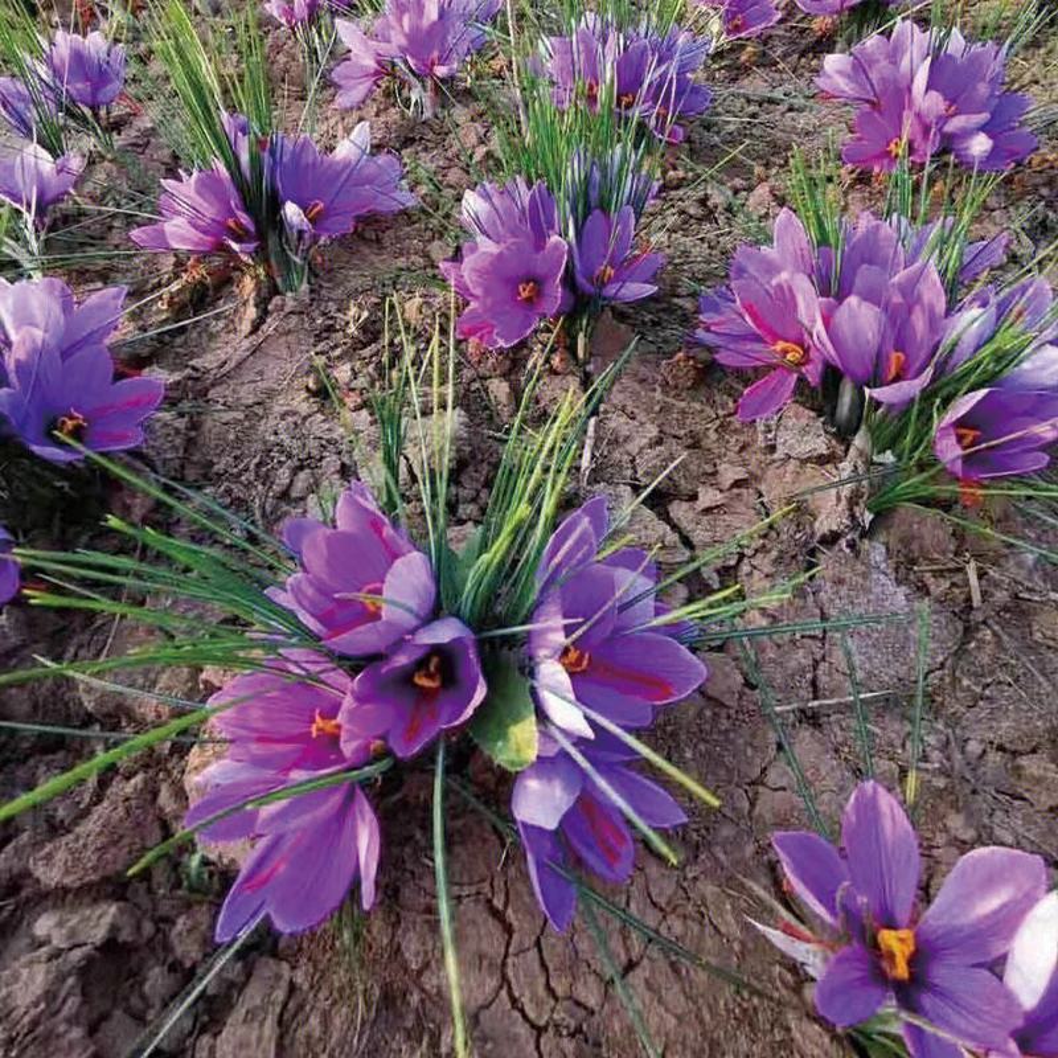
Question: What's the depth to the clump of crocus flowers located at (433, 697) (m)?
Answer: In this image, the depth of the clump of crocus flowers located at (433, 697) is roughly 0.33 meters.

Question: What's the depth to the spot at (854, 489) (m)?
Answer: In this image, the depth of the spot at (854, 489) is roughly 0.44 meters.

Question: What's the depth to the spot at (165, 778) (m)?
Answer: In this image, the depth of the spot at (165, 778) is roughly 0.37 meters.

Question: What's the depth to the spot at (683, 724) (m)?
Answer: In this image, the depth of the spot at (683, 724) is roughly 0.38 meters.

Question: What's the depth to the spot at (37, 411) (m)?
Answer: In this image, the depth of the spot at (37, 411) is roughly 0.38 meters.

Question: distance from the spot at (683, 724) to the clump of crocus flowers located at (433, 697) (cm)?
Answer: distance from the spot at (683, 724) to the clump of crocus flowers located at (433, 697) is roughly 10 centimeters

